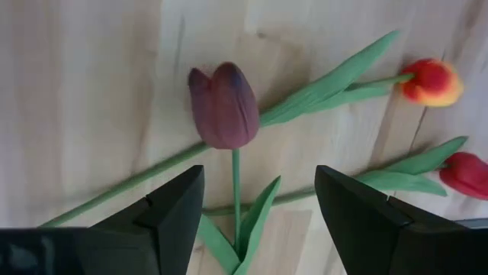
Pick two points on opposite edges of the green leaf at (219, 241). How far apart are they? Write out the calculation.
Physical span ~ 1.6 cm
Edges: (209, 250), (225, 237)
Span in pixels = sqrt((225 - 209)**2 + (250 - 237)**2) = 21 px
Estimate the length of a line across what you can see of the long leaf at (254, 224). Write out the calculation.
Physical span ~ 1.7 cm
Edges: (243, 220), (263, 227)
Span in pixels = sqrt((263 - 243)**2 + (227 - 220)**2) = 21 px
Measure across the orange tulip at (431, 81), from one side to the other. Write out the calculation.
Physical span ~ 3.5 cm
Edges: (427, 105), (436, 60)
Span in pixels = sqrt((436 - 427)**2 + (105 - 60)**2) = 46 px
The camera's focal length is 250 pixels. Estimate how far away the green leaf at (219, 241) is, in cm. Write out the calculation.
Depth = focal length * physical span / span in pixels = 250 * 1.6 / 21 = 19.0 cm
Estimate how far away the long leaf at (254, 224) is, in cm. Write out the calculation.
Depth = focal length * physical span / span in pixels = 250 * 1.7 / 21 = 20.2 cm
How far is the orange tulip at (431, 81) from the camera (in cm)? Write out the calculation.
Depth = focal length * physical span / span in pixels = 250 * 3.5 / 46 = 19.0 cm
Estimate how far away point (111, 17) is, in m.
0.129
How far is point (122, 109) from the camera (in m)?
0.151
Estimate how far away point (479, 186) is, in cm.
22.7
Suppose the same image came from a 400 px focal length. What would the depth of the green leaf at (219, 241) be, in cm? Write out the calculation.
Depth = focal length * physical span / span in pixels = 400 * 1.6 / 21 = 30.5 cm
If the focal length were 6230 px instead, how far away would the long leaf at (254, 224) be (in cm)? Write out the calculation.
Depth = focal length * physical span / span in pixels = 6230 * 1.7 / 21 = 504.3 cm
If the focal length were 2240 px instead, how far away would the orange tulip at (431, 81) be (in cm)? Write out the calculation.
Depth = focal length * physical span / span in pixels = 2240 * 3.5 / 46 = 170.4 cm
